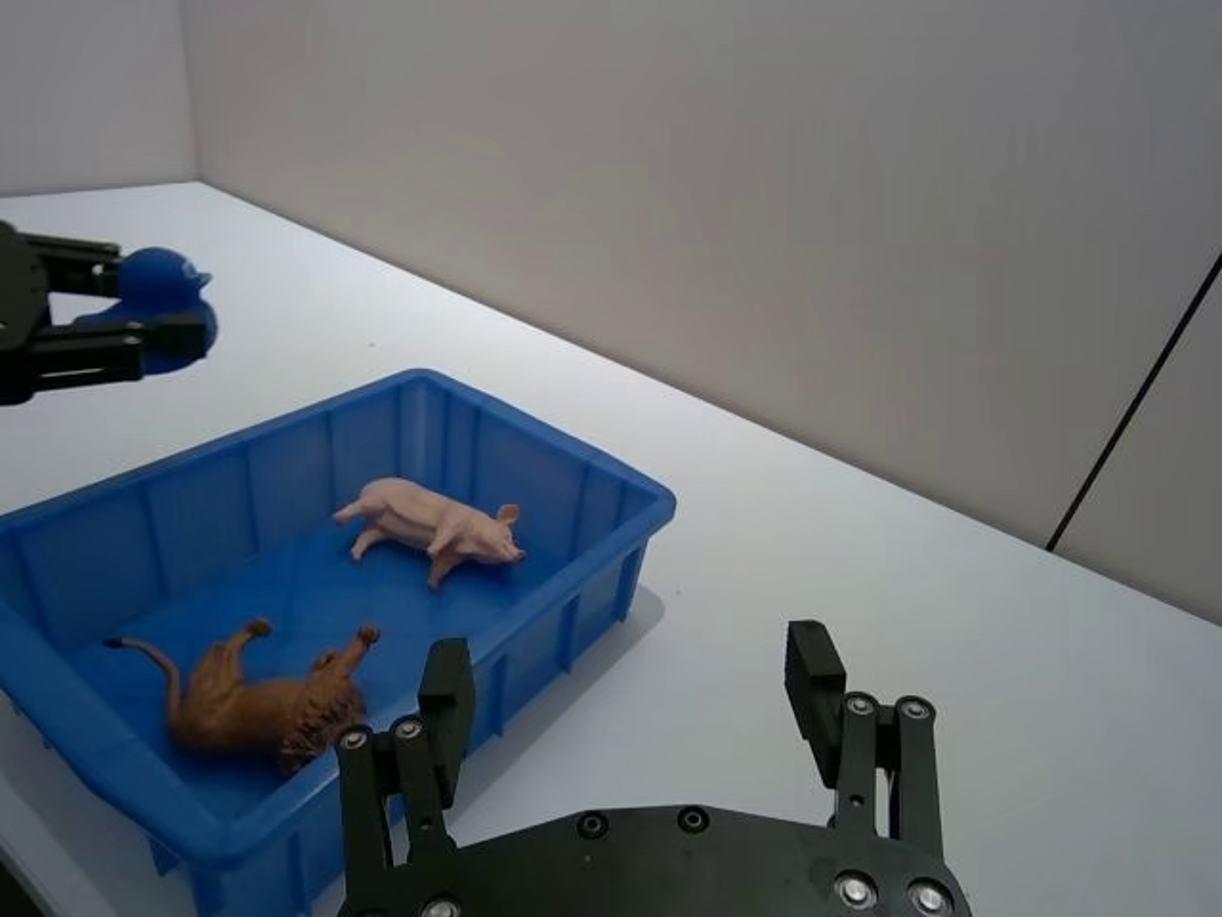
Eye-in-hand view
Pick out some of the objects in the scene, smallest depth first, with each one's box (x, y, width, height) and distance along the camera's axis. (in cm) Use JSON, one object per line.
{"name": "brown lion figurine", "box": [105, 619, 275, 157], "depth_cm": 27.3}
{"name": "blue plastic bin", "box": [0, 371, 676, 546], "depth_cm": 33.7}
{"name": "pink pig figurine", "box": [334, 478, 191, 110], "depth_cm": 37.9}

